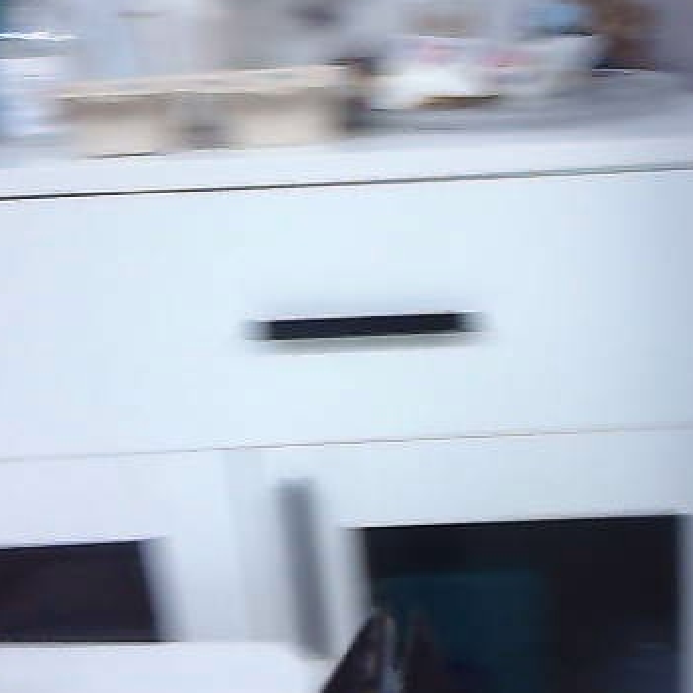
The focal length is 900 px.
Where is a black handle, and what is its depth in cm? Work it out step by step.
Location: (364, 326)
Endpoints: (251, 333), (478, 322)
Size in the image = sqrt((478 - 251)^2 + (333 - 322)^2) = 227 px
Actual size: about 15.9 cm
Depth = focal length * actual size / size in the image = 900 * 15.9 / 227 = 63.0 cm
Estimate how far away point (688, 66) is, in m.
0.864
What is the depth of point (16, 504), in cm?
66.8
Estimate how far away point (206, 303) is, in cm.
62.2
